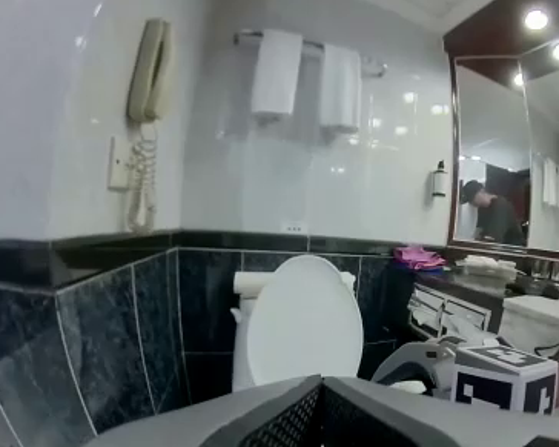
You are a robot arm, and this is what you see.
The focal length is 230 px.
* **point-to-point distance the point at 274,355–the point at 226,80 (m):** 0.949
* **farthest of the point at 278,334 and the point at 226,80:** point at 226,80
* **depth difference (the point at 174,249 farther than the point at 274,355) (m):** 0.170
